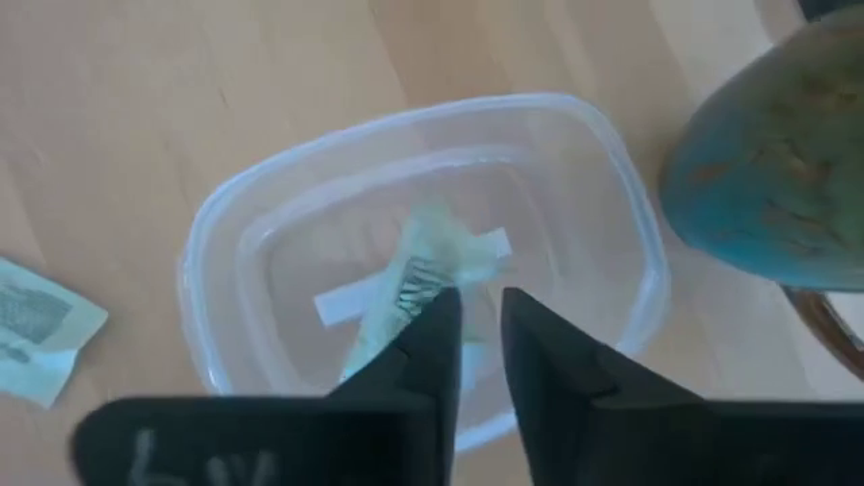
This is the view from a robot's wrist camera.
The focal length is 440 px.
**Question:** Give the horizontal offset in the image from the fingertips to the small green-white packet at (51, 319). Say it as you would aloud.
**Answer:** left: five inches

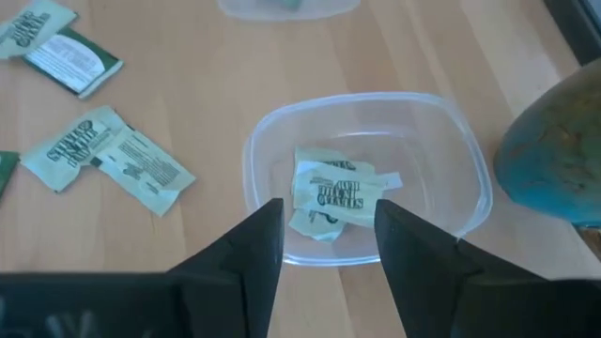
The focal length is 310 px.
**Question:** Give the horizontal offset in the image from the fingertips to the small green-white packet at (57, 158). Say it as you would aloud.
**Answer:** left: seven inches

